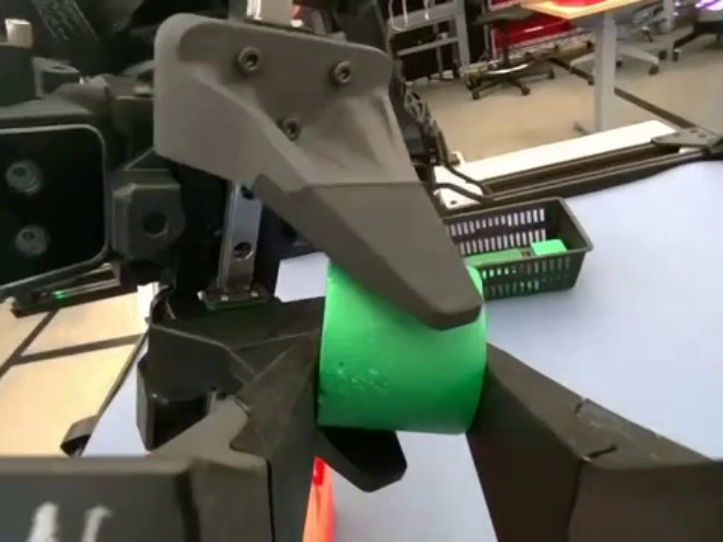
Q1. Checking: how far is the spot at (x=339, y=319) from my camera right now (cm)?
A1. 8.9 centimeters

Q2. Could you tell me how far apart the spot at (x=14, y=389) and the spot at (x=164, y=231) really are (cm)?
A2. 229.1 centimeters

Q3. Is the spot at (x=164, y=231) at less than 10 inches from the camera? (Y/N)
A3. Y

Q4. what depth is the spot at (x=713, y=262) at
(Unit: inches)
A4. 17.9 inches

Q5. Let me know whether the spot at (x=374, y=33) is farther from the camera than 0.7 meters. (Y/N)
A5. N

